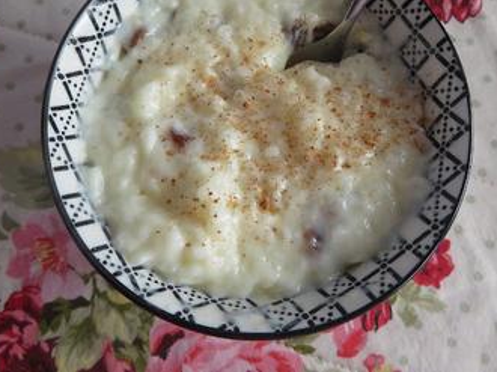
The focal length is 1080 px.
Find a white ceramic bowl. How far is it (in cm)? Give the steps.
Pixel: (398, 29)
Edges: (57, 56), (458, 204)
Size in pixels = √((458 − 57)² + (204 − 56)²) = 427 px
Physical size ≈ 12.3 cm
Distance = focal length × physical size ÷ size in pixels = 1080 × 12.3 ÷ 427 = 31.1 cm
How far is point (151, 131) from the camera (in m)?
0.315
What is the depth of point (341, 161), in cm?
31.6
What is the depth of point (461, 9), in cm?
38.0
